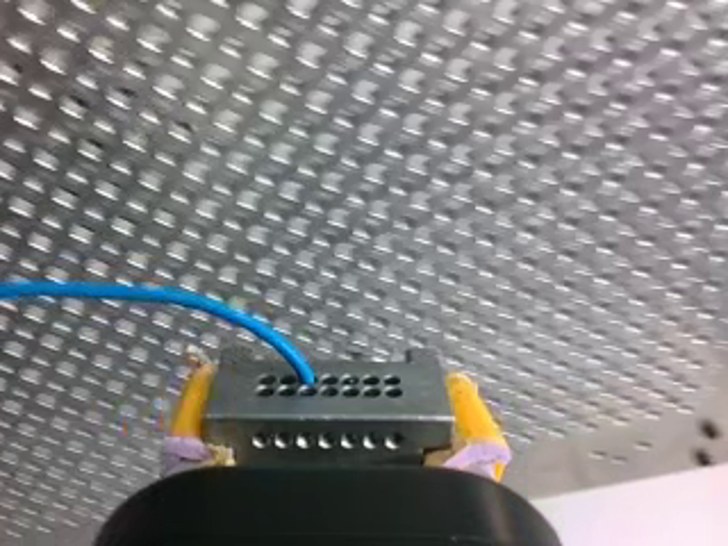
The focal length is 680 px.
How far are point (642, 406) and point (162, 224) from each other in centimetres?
31.5

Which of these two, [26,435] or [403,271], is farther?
[26,435]

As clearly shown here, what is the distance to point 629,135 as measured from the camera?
32.5cm

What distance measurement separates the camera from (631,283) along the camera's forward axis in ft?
1.240

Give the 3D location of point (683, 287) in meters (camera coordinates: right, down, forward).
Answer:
(0.173, 0.008, 0.385)

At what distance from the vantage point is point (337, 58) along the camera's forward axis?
0.939ft

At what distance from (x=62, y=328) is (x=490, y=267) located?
0.225m

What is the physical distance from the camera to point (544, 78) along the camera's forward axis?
304mm

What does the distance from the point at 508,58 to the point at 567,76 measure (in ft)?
0.094

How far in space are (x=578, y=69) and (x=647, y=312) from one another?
0.156 meters

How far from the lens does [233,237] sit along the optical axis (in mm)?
329

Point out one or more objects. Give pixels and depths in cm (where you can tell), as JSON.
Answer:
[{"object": "grey connector block", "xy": [326, 394], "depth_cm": 11.9}, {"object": "thin blue cable", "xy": [64, 294]}]

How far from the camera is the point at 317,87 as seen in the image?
292 millimetres

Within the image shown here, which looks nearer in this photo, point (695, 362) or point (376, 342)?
point (376, 342)

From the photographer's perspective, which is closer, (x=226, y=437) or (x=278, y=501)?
(x=278, y=501)

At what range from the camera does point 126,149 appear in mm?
296

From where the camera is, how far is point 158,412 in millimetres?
392

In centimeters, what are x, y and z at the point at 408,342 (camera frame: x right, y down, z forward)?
(2.5, 3.9, 38.4)
